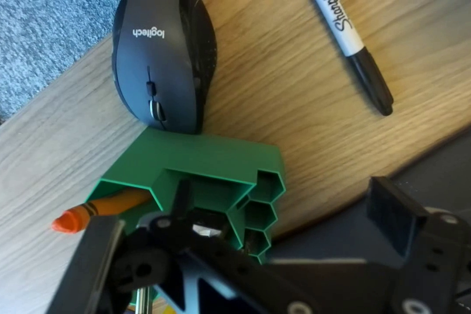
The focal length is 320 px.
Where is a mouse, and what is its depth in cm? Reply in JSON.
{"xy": [165, 38], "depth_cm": 19.2}
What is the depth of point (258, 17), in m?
0.213
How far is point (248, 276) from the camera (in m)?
0.081
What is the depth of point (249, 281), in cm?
7.9
